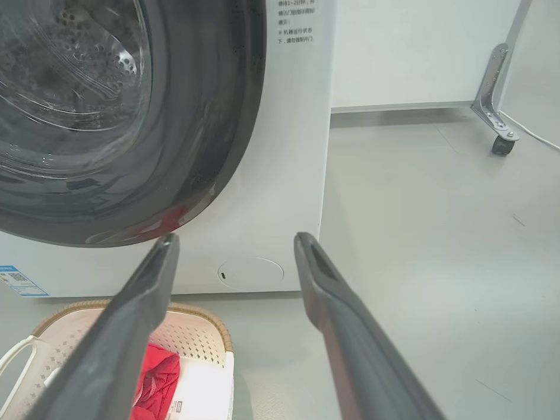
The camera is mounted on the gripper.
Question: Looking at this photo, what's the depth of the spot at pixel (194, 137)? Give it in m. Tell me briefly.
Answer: The depth of the spot at pixel (194, 137) is 0.301 m.

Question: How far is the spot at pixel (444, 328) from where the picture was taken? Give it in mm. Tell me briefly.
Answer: In this image, the depth of the spot at pixel (444, 328) is roughly 510 mm.

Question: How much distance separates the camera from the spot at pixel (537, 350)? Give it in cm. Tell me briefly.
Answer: Seen from the camera, the spot at pixel (537, 350) lies at a depth of 47.4 cm.

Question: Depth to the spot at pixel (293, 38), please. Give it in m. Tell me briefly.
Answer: The spot at pixel (293, 38) is at a depth of 0.277 m.

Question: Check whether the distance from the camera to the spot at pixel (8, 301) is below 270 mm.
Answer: no

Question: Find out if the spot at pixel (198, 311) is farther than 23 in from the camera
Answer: no

